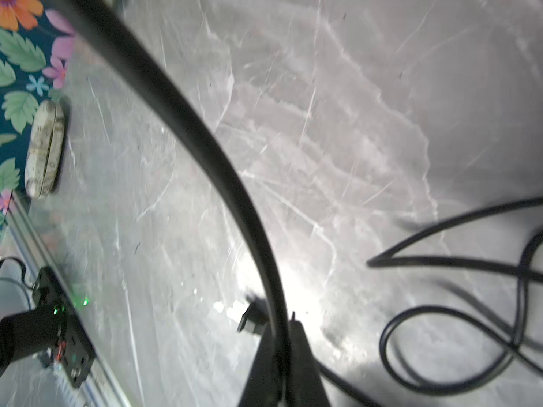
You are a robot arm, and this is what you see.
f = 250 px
At its longest, the small pouch at x=45, y=153 measures roughly 16.0 cm.
The estimated depth of the small pouch at x=45, y=153 from the camera is 42.3 cm.
